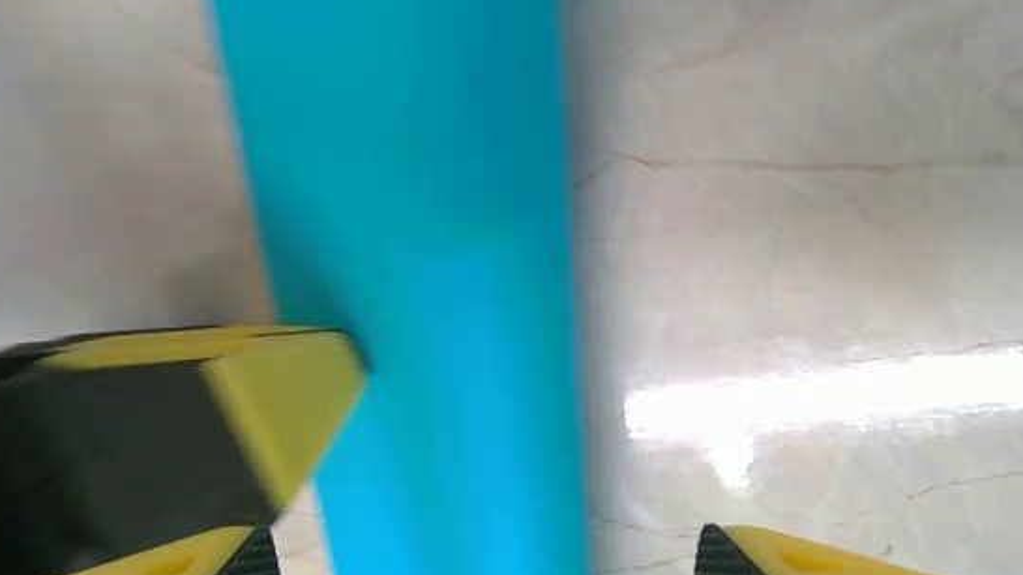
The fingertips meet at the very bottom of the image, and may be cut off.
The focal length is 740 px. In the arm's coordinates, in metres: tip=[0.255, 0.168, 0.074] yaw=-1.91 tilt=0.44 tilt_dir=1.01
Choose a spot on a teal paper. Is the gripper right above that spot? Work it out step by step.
Teal paper: at (385, 2)
Going straight down, the gripper lands at: (622, 347)
Gap right in the picture ≈ -0.050 m
Gap up in the picture ≈ 0.066 m
Picture right, in the arm's axes = (cos(yaw), sin(yaw)) = (cos(-1.91), sin(-1.91)) = (-0.333, -0.943)
Picture up, in the arm's axes = (-sin(yaw), cos(yaw)) = (0.943, -0.333)
Move = gap right · picture right + gap up · picture up = -0.050 · (-0.333, -0.943) + 0.066 · (0.943, -0.333) = (0.079, 0.025) m
Goal = tip + move = (0.255, 0.168) + (0.079, 0.025) = (0.334, 0.193) m
Length of the move = √(0.079² + 0.025²) = 0.083 m
Lined up (within 0.02 m)? 0.083 ≥ 0.02, so no
